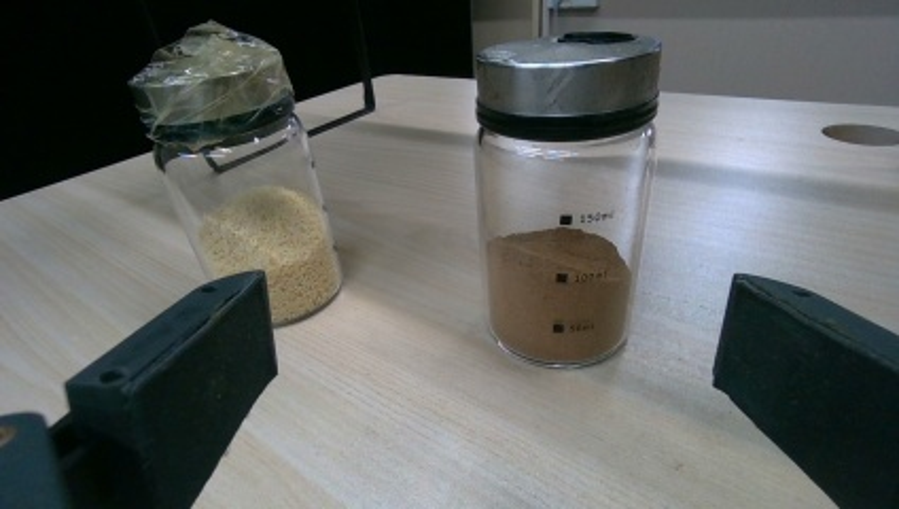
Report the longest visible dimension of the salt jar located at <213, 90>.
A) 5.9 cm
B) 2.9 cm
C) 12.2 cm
C
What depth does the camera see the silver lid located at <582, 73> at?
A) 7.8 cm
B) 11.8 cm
B
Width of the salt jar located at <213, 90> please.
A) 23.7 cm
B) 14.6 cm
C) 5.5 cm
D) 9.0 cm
C
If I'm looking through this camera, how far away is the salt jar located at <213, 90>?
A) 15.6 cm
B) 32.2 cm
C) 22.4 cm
A
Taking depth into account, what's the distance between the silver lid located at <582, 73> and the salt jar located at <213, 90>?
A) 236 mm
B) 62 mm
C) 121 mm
C
